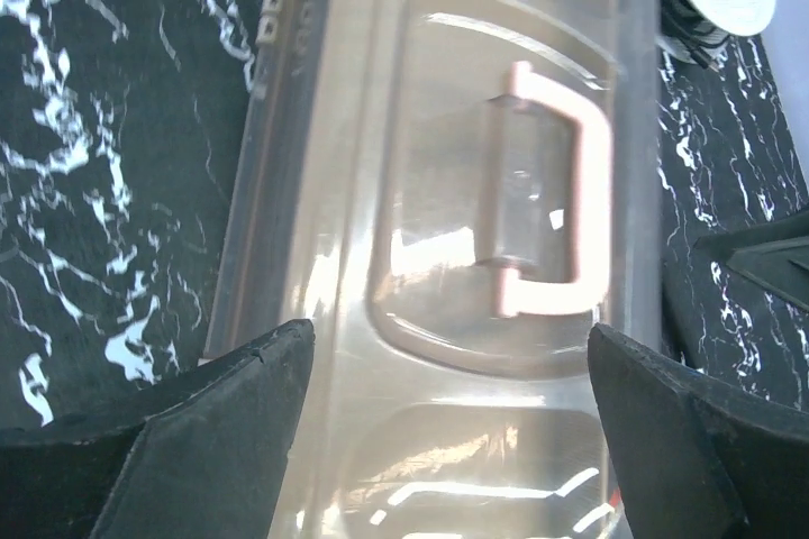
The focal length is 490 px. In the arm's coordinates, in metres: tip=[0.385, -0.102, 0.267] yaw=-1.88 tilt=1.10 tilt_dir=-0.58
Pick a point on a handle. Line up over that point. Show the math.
Handle: pixel (526, 297)
Going straight down, the gripper lands at: (395, 336)
Gap right in the picture ≈ 0.058 m
Gap up in the picture ≈ 0.019 m
Picture right, in the arm's axes = (cos(yaw), sin(yaw)) = (cos(-1.88), sin(-1.88)) = (-0.304, -0.953)
Picture up, in the arm's axes = (-sin(yaw), cos(yaw)) = (0.953, -0.304)
Move = gap right × picture right + gap up × picture up = 0.058 × (-0.304, -0.953) + 0.019 × (0.953, -0.304) = (0.000, -0.061) m
Target = tip + move = (0.385, -0.102) + (0.000, -0.061) = (0.385, -0.163) m
Length of the move = √(0.000² + (-0.061)²) = 0.061 m
Lined up before the move (within 0.02 m)? 0.061 ≥ 0.02, so no
